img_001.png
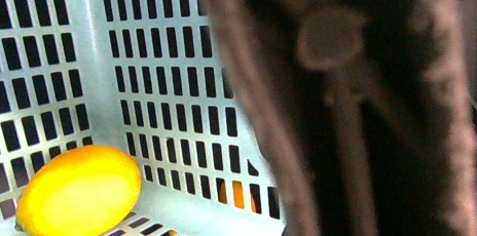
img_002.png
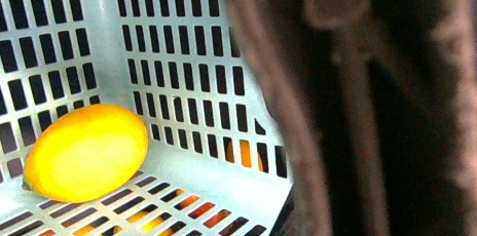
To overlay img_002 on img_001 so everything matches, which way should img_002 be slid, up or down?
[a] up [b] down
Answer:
b
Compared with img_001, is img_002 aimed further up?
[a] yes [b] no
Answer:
b
